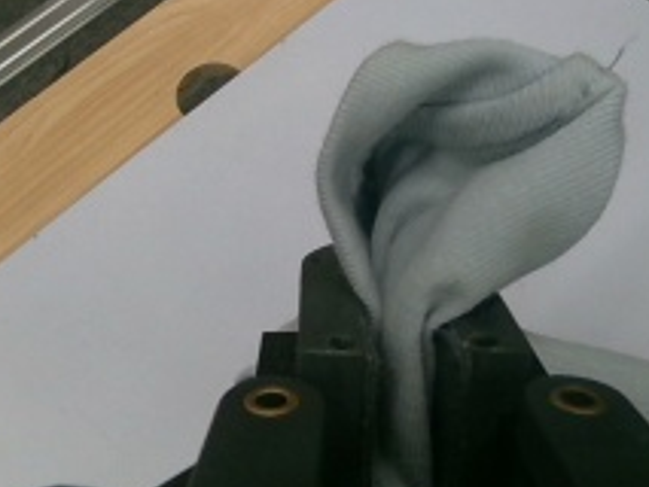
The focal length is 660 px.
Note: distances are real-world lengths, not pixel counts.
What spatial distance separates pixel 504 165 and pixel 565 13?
41.4 centimetres

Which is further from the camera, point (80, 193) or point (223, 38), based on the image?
point (223, 38)

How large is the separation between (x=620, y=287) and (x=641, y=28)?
188 mm

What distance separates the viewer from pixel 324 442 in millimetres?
68

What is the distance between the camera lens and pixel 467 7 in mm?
456

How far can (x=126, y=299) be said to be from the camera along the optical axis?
0.380 m

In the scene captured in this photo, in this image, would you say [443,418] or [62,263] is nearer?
[443,418]

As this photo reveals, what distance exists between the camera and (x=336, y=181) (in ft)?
0.313

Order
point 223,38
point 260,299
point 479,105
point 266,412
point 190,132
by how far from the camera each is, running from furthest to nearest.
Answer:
point 223,38
point 190,132
point 260,299
point 479,105
point 266,412

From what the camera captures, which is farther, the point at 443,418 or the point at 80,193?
the point at 80,193

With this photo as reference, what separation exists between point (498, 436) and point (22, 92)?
4.139 ft

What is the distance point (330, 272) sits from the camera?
10.7 cm

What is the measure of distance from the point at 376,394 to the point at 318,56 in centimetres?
37.8

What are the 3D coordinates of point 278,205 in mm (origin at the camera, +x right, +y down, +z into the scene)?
(-28, -23, 401)

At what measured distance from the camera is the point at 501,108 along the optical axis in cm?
9.2

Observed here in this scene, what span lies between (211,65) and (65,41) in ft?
2.895

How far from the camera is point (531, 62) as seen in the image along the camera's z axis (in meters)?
0.091

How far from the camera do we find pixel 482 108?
0.093m

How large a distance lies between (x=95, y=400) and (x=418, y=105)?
317 mm

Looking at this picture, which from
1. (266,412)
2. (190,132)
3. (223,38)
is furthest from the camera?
(223,38)

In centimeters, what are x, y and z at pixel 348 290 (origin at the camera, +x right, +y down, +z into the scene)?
(0.3, 0.7, 9.7)

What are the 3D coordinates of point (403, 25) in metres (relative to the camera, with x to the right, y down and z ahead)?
(0.053, -0.147, 0.450)

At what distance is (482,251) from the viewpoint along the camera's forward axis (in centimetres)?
8.9
